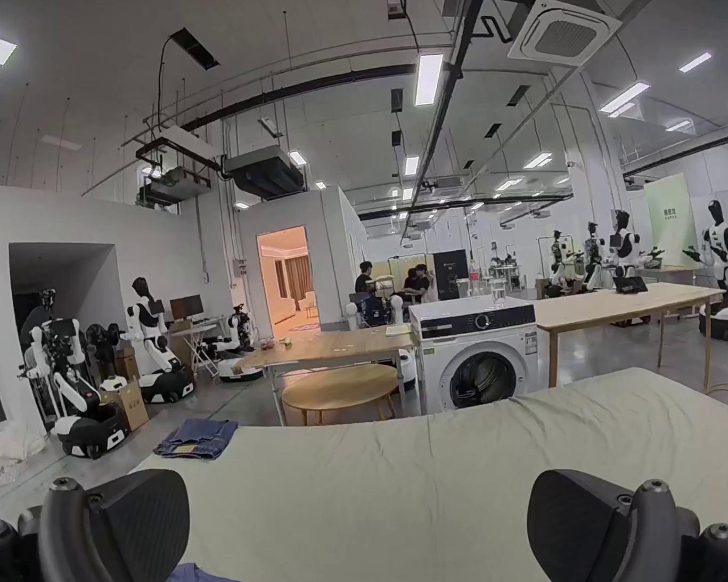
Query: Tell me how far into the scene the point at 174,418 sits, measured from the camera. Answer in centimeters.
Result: 246.3 centimeters.
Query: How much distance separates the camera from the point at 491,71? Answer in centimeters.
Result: 519.6 centimeters.
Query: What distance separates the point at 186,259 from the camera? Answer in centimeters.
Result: 547.5 centimeters.
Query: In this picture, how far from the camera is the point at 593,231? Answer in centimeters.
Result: 429.6 centimeters.
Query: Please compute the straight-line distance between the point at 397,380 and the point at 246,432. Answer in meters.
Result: 1.003 meters.
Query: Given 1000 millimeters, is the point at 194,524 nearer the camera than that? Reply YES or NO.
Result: YES.
